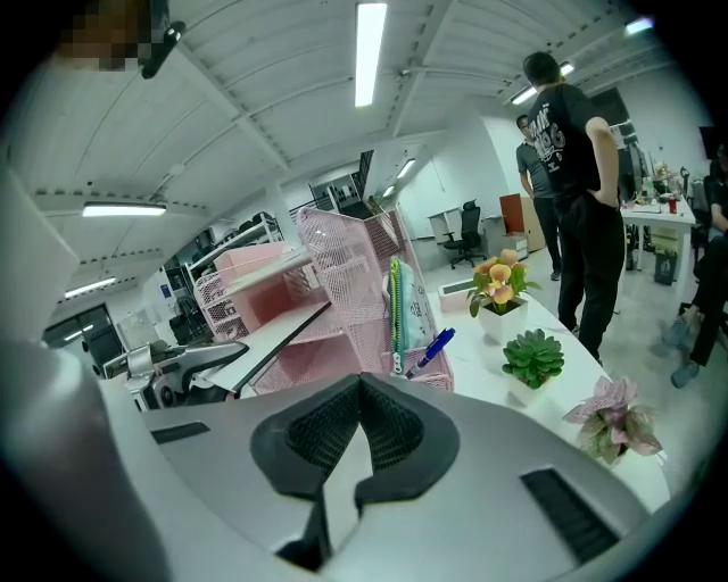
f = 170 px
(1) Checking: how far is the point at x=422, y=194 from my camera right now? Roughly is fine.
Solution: 13 feet
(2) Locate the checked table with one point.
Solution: The camera can't see the checked table from here.
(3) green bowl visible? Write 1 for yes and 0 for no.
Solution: 0
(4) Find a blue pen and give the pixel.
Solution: x=431, y=347
